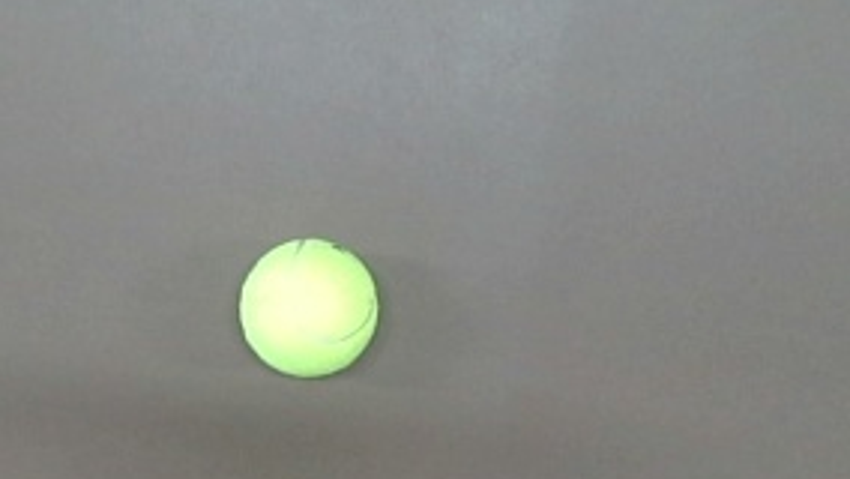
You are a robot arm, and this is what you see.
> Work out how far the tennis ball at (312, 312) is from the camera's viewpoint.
21.3 inches
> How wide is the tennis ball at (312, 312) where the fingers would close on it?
2.5 inches
